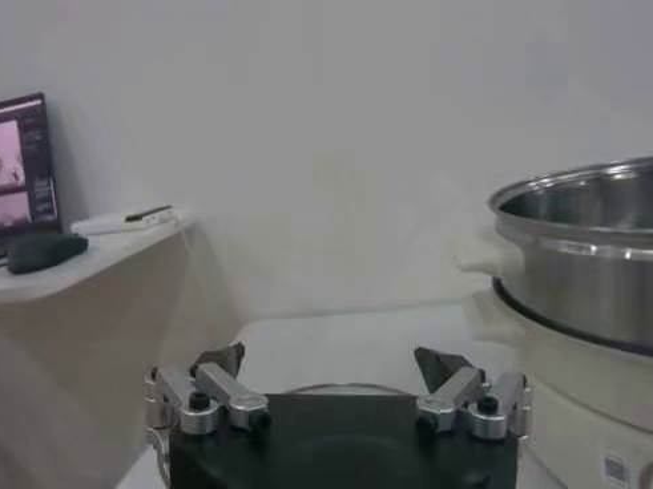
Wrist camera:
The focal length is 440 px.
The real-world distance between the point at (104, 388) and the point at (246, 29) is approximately 29.0 inches.
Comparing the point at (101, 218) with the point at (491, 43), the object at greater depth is the point at (101, 218).
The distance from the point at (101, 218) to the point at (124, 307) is 7.2 inches.
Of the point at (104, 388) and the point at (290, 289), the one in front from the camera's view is the point at (290, 289).
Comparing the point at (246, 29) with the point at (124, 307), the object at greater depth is the point at (124, 307).
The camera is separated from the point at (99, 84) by 29.1 inches.
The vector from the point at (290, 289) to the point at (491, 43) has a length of 18.7 inches.
